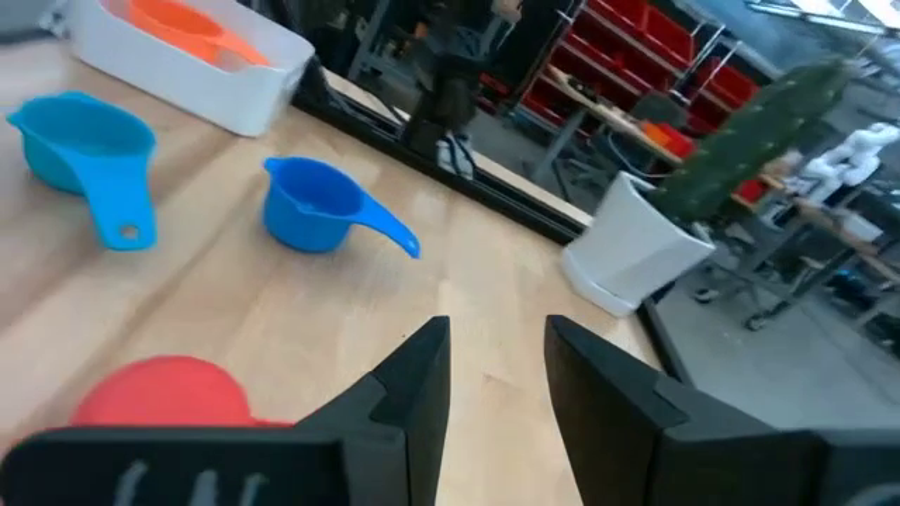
camera frame is x right, y down, z forward. where is the light blue cup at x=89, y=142, in inches? Answer: (-10.3, -3.2, 12.7)
camera frame (x right, y down, z forward): where is the handle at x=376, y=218 relative to the fingertip point, in inches? Answer: (-2.9, -1.9, 10.6)
